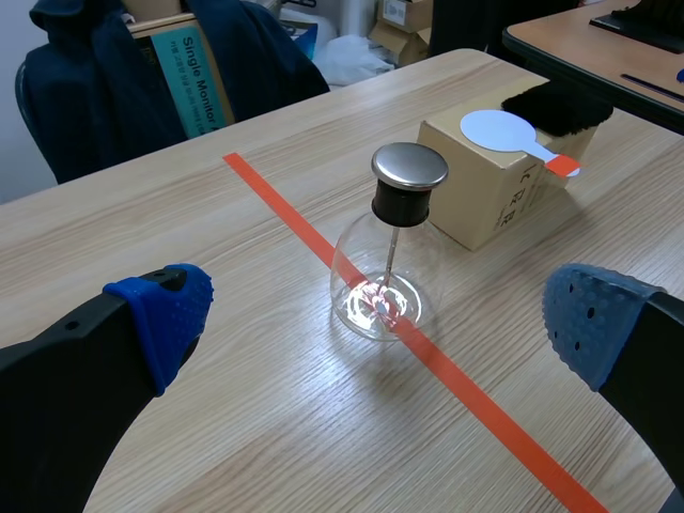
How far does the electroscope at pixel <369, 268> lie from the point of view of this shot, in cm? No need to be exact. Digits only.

31

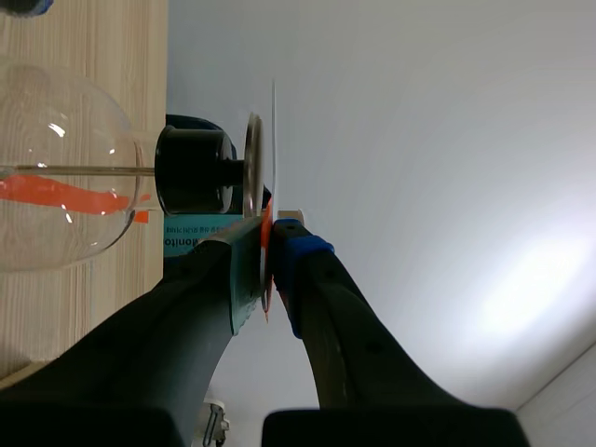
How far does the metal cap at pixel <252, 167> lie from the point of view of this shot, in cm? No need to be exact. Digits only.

14

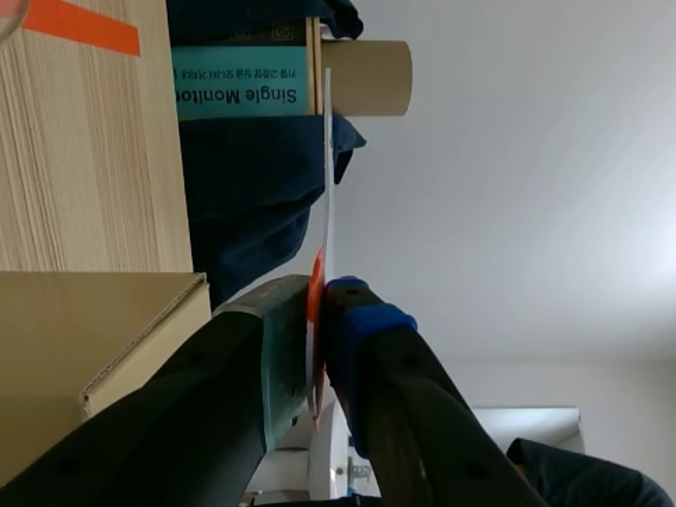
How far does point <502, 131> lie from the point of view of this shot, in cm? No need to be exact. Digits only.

122

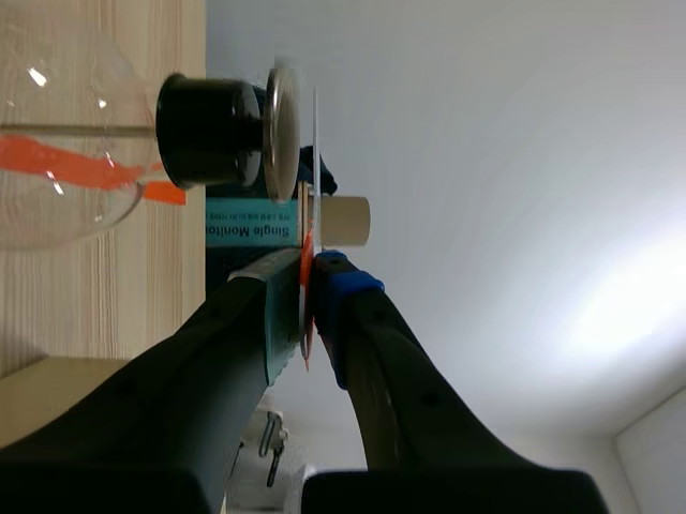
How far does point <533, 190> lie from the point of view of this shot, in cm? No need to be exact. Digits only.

110

